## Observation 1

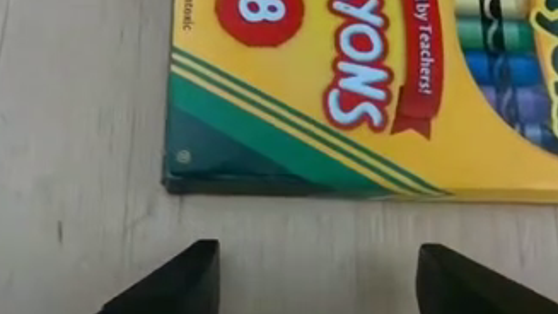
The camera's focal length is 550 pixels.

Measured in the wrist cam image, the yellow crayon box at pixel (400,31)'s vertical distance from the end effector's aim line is 44mm up.
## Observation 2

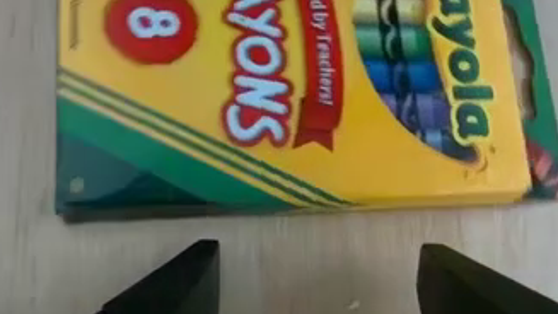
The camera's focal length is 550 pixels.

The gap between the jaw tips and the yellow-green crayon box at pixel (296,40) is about 47mm.
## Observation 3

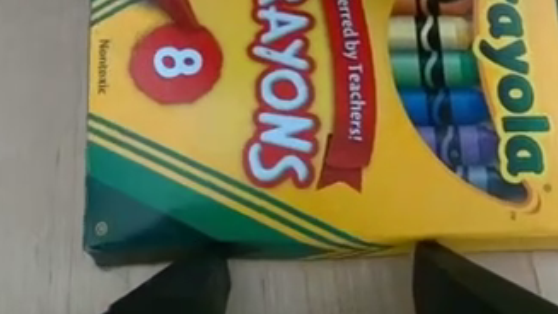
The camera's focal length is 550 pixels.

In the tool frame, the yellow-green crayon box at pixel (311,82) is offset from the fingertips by 1mm to the left, 35mm up and 9mm forward.
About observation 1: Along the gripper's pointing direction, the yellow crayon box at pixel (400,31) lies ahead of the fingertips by 22mm.
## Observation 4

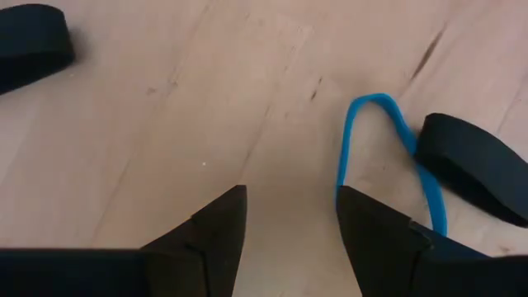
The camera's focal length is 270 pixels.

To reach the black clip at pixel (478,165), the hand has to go right.
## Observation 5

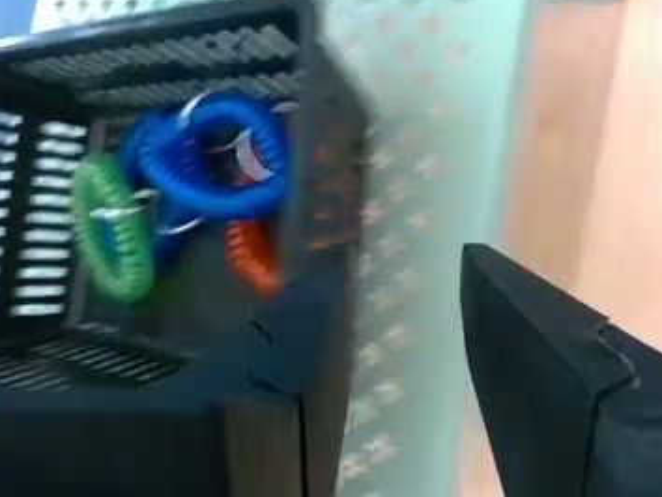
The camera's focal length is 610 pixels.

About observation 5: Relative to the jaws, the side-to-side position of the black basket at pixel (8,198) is 141mm to the left.
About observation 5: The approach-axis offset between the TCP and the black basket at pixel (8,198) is 115mm.
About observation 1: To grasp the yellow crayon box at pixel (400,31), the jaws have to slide right.
